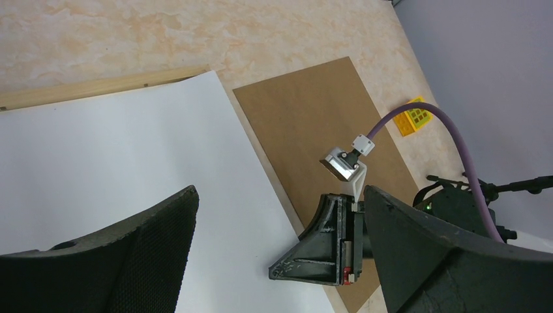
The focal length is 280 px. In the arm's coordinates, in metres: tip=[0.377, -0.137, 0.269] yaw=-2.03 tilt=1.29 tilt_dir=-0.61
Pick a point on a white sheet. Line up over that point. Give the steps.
White sheet: pixel (102, 153)
Going straight down, the gripper lands at: (187, 237)
Error right in the picture ~ -0.111 m
Error up in the picture ~ 0.088 m
Picture right, in the arm's axes = (cos(yaw), sin(yaw)) = (cos(-2.03), sin(-2.03)) = (-0.443, -0.896)
Picture up, in the arm's axes = (-sin(yaw), cos(yaw)) = (0.896, -0.443)
Move = error right * picture right + error up * picture up = -0.111 * (-0.443, -0.896) + 0.088 * (0.896, -0.443) = (0.128, 0.060) m
Target = tip + move = (0.377, -0.137) + (0.128, 0.060) = (0.505, -0.077) m
Distance to move = sqrt(0.128**2 + 0.060**2) = 0.141 m
Lined up already (within 0.02 m)? 0.141 >= 0.02, so no
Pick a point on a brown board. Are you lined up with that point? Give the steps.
Brown board: pixel (310, 109)
Going straight down, the gripper lands at: (187, 237)
Error right in the picture ~ 0.189 m
Error up in the picture ~ 0.236 m
Picture right, in the arm's axes = (cos(yaw), sin(yaw)) = (cos(-2.03), sin(-2.03)) = (-0.443, -0.896)
Picture up, in the arm's axes = (-sin(yaw), cos(yaw)) = (0.896, -0.443)
Move = error right * picture right + error up * picture up = 0.189 * (-0.443, -0.896) + 0.236 * (0.896, -0.443) = (0.128, -0.274) m
Target = tip + move = (0.377, -0.137) + (0.128, -0.274) = (0.505, -0.411) m
Distance to move = sqrt(0.128**2 + (-0.274)**2) = 0.302 m
Lined up (within 0.02 m)? 0.302 >= 0.02, so no
